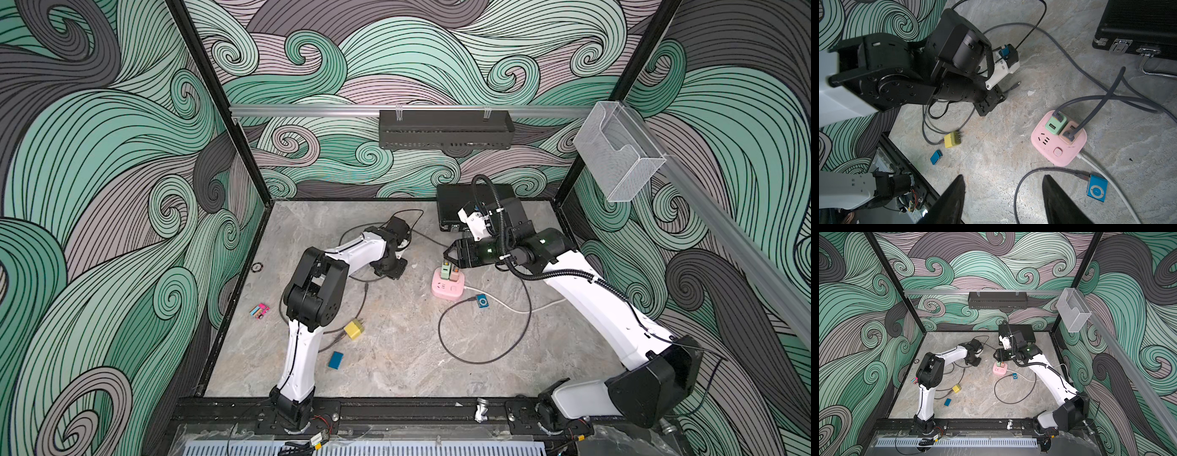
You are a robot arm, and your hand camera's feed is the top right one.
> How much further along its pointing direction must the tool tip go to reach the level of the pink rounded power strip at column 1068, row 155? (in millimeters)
About 137 mm.
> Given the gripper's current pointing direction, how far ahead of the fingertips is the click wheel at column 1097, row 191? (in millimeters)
Something like 97 mm.
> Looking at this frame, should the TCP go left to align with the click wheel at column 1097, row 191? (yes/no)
No.
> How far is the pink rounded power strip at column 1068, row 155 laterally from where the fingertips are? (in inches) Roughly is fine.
6 in right, roughly.
